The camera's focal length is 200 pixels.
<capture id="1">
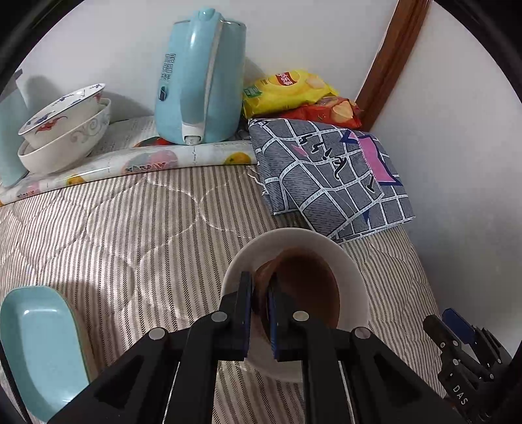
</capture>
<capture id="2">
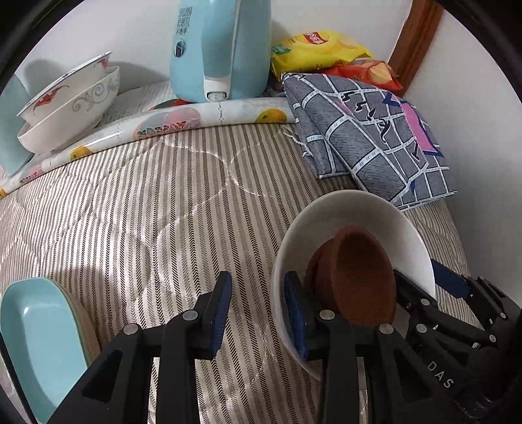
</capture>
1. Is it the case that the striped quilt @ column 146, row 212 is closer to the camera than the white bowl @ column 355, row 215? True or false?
False.
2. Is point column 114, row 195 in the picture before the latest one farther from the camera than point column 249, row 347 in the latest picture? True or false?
True.
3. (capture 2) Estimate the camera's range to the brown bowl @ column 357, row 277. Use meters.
0.114 m.
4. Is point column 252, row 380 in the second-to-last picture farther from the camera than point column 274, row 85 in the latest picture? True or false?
False.
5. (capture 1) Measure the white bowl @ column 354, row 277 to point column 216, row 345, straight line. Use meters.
0.138 m.
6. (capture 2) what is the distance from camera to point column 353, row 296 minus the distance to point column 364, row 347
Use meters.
0.046 m.
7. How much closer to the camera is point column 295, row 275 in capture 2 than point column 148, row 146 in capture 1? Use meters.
0.171 m.
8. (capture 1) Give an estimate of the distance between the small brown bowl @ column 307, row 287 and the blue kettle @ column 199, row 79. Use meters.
0.211 m.
